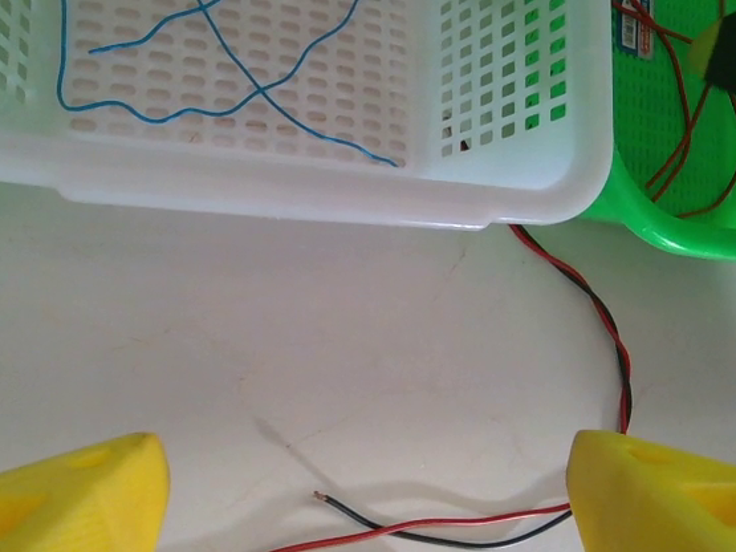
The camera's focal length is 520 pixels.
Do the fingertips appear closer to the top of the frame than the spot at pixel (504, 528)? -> Yes.
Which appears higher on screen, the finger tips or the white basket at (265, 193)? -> In the image, the white basket at (265, 193) appears higher than the finger tips.
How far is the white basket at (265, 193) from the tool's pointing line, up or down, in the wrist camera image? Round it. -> Nudge it 2 centimeters up.
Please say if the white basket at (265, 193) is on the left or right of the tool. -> It's left for the white basket at (265, 193).
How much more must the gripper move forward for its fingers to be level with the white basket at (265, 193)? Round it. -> 9 centimeters.
